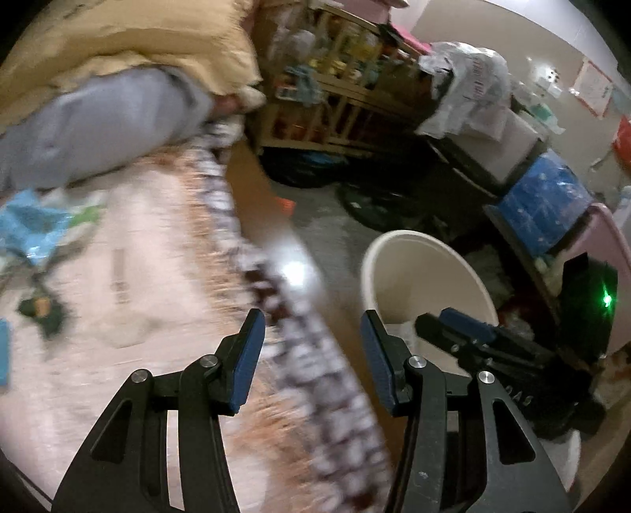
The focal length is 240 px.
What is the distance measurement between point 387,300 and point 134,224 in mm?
459

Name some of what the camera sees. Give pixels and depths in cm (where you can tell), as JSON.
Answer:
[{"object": "pink bin", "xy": [607, 245]}, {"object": "blue bag", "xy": [544, 201]}, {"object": "bucket", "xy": [426, 276], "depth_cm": 42.3}]

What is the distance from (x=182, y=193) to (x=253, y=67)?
0.705 ft

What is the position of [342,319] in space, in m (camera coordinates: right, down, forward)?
(0.029, 0.060, 0.230)

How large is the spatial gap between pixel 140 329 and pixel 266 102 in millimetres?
866

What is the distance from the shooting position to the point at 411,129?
1.068 meters

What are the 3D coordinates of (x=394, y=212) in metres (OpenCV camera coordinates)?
(0.434, -0.240, 1.217)

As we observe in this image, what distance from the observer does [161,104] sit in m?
0.213

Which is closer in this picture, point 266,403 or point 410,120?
point 266,403

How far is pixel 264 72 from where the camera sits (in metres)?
0.731

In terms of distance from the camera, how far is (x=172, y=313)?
0.173 m

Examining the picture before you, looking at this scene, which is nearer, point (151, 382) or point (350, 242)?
point (151, 382)

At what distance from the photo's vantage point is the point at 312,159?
101.9 centimetres

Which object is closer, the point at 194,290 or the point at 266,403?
the point at 266,403

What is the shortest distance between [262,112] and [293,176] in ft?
1.082

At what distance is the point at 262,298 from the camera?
0.675 ft

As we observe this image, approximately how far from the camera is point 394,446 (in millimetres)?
158

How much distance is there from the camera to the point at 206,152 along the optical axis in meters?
0.282
